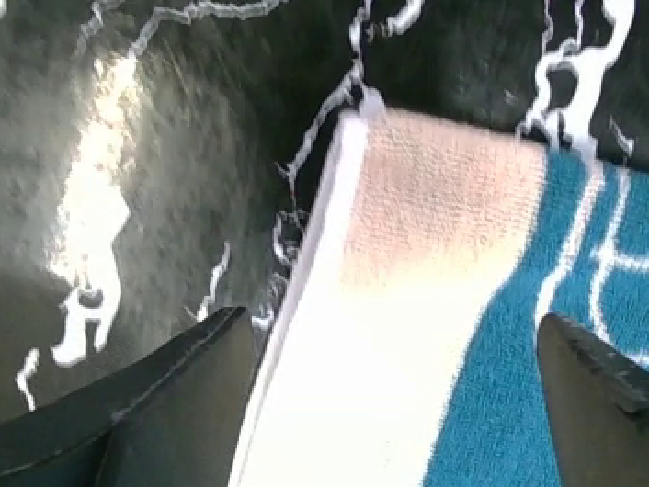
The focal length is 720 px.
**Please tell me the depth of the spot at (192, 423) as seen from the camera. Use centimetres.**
About 11.4 centimetres.

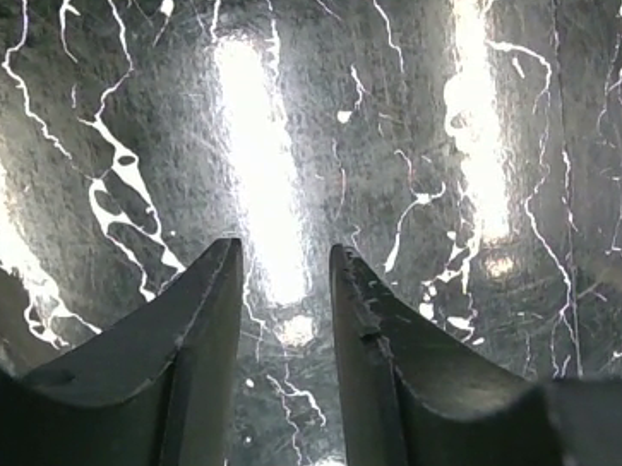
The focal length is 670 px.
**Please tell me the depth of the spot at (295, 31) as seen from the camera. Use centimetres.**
About 28.1 centimetres.

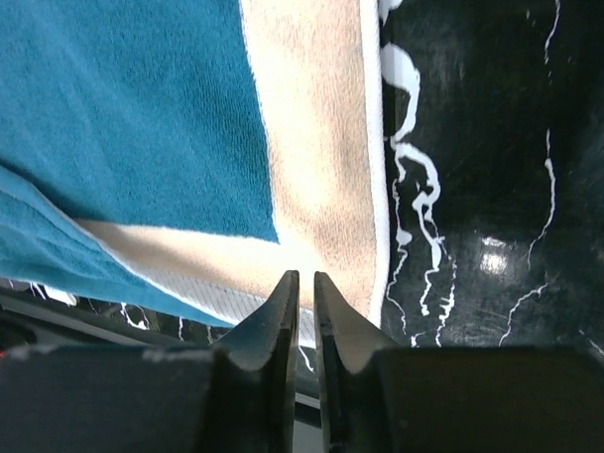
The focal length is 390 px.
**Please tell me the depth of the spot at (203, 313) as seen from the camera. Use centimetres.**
About 24.4 centimetres.

